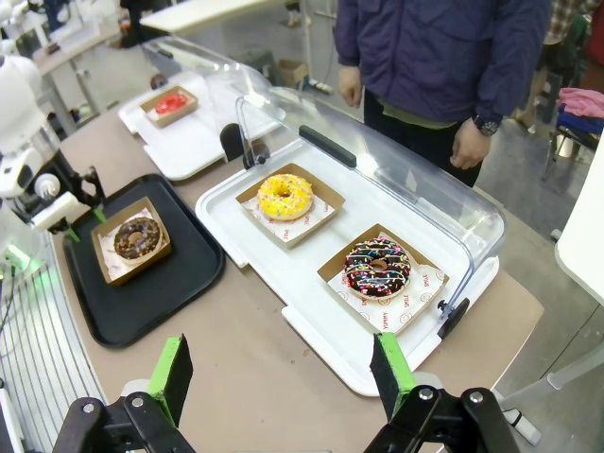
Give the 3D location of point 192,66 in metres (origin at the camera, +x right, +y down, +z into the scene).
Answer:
(-0.209, -0.305, 0.582)

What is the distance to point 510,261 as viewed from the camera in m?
1.363

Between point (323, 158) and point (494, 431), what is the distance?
0.607 meters

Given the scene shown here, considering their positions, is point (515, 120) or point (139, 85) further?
point (139, 85)

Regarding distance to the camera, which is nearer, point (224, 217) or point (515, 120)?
point (224, 217)

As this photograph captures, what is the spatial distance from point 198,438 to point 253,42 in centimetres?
251.1

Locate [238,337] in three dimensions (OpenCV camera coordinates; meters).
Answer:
(-0.090, 0.156, 0.462)

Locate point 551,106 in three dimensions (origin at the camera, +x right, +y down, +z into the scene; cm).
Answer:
(184.3, -90.0, 194.5)

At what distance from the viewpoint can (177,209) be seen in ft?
2.030

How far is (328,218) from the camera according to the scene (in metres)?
0.547

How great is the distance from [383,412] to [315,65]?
8.580ft

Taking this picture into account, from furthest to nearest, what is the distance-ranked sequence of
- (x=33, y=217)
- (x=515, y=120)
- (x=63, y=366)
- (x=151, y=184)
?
(x=515, y=120)
(x=151, y=184)
(x=63, y=366)
(x=33, y=217)

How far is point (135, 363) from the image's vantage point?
1.471 ft

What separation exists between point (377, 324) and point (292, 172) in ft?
1.034

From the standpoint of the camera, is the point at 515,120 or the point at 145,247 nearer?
the point at 145,247

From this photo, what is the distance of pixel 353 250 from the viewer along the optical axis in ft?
1.587

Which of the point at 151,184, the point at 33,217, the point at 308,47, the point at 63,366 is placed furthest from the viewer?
the point at 308,47

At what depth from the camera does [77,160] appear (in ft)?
2.574

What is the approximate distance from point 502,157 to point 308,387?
189.7cm

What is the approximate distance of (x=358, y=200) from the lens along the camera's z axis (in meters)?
0.575

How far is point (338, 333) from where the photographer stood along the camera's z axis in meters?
0.441

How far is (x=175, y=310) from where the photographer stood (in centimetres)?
49.0

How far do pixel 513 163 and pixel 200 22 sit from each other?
1.819 metres
